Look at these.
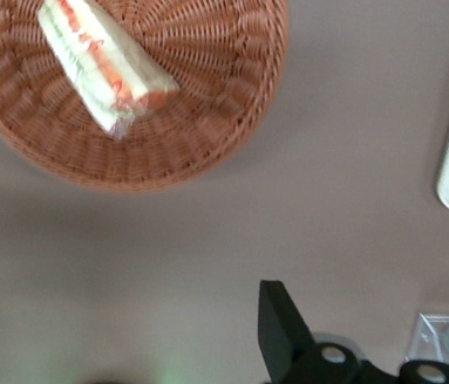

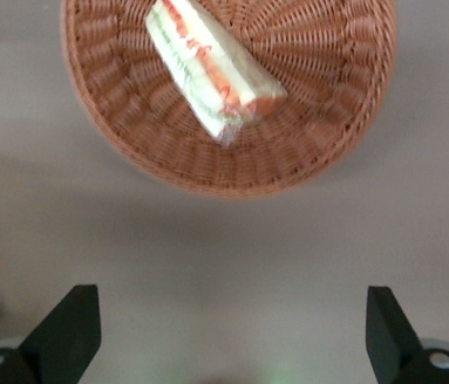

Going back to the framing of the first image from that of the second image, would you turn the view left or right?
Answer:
right
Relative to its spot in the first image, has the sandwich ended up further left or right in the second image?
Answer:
right
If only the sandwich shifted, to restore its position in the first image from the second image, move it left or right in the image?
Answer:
left
